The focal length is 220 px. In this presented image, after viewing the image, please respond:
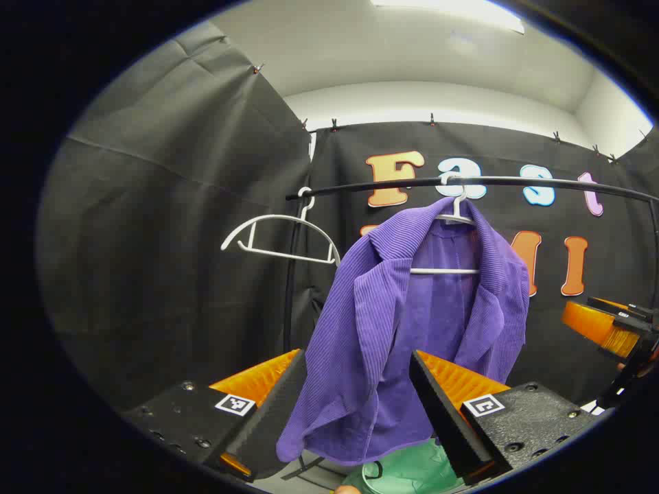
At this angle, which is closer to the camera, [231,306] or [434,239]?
[434,239]

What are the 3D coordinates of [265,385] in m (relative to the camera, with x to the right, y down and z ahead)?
(-0.036, 0.080, 0.088)

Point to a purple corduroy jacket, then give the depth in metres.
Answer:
(397, 302), 0.225 metres

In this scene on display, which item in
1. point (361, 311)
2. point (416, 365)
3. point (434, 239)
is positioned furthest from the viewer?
point (434, 239)

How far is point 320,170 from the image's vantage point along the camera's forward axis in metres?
1.074

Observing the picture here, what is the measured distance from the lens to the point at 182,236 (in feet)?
1.482

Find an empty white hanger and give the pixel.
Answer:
(279, 240)

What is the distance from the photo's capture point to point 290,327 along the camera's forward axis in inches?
18.64

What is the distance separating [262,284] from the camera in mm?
744

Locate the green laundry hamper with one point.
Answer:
(414, 473)

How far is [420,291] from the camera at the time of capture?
29.1 centimetres

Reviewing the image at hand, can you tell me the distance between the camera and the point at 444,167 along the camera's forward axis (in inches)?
31.90

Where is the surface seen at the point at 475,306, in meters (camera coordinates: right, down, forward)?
(0.227, 0.108, 0.280)

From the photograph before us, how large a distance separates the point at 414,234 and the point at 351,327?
0.493 feet

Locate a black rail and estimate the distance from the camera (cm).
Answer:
(541, 182), 22.5 cm

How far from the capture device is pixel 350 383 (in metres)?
0.223

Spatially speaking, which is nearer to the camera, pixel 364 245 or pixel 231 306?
pixel 364 245

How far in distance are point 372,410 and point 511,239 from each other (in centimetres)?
83.0

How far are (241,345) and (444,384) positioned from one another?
0.690 metres

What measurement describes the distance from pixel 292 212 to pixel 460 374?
92.1 centimetres

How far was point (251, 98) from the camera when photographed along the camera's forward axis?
602mm
